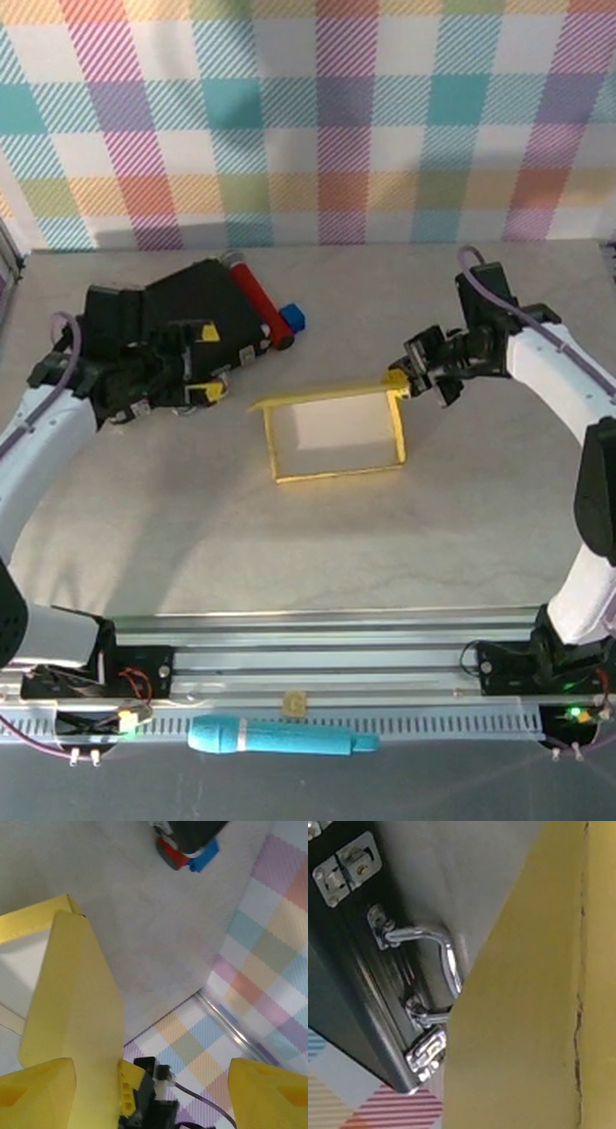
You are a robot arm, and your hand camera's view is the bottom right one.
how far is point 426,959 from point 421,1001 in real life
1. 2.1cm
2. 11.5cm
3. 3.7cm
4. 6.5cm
3
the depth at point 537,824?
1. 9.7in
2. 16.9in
1
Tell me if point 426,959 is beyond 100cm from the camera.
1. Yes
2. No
2
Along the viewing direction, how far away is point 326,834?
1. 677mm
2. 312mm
2
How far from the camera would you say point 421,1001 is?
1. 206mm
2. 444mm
2
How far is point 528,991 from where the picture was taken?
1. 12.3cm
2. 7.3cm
1
